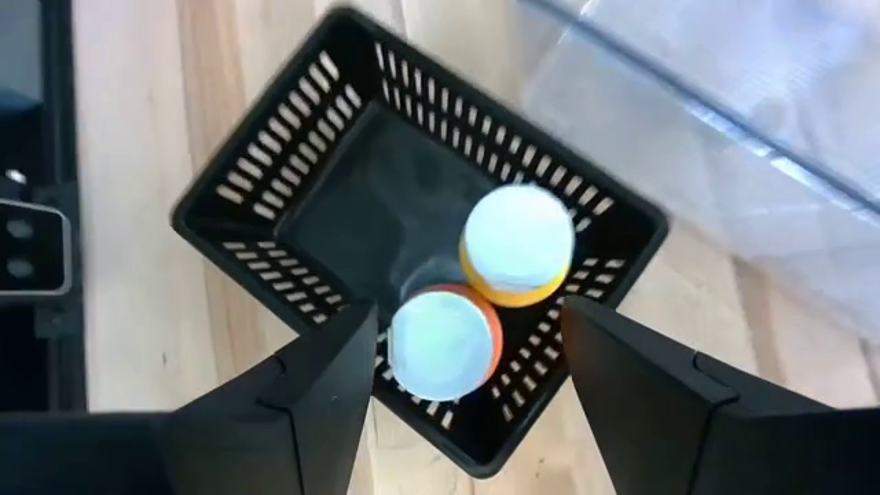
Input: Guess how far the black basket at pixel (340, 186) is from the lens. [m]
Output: 0.222 m.
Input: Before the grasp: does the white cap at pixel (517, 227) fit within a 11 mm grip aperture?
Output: No.
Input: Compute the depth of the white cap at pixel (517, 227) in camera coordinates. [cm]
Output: 11.1 cm.
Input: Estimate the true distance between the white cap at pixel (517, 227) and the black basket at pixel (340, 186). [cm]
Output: 13.3 cm.
